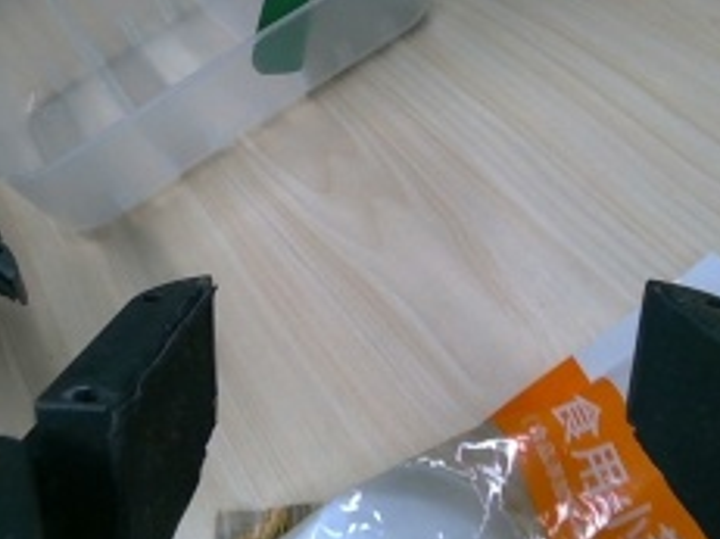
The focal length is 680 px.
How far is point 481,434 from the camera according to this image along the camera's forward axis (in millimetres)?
193

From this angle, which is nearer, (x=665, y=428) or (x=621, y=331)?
(x=665, y=428)

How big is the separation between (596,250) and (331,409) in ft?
0.376

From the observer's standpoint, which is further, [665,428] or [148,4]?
[148,4]

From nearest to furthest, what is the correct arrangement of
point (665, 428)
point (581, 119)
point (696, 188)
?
point (665, 428) → point (696, 188) → point (581, 119)

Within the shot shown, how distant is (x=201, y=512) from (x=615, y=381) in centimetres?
14.8

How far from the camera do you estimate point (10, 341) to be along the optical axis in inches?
11.88

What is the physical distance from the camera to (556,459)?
0.188 metres

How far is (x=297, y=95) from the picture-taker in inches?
12.99

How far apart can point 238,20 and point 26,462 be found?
36.4cm

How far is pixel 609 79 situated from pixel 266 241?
0.167 meters

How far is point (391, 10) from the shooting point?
12.83 inches

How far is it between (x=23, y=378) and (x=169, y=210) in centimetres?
9.8

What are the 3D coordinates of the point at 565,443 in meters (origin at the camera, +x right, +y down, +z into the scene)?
(0.057, 0.049, 0.189)

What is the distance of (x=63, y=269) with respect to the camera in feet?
1.043

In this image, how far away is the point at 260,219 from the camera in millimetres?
304

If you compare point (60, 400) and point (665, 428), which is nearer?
point (60, 400)

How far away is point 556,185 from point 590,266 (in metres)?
0.041

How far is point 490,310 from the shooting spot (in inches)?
9.89

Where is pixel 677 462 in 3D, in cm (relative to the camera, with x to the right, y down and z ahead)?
(4.1, 2.5, 8.8)

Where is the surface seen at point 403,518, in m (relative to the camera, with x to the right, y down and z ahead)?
(0.012, 0.067, 0.180)

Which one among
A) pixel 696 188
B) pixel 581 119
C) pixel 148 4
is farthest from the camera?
pixel 148 4

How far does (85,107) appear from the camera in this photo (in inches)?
14.95
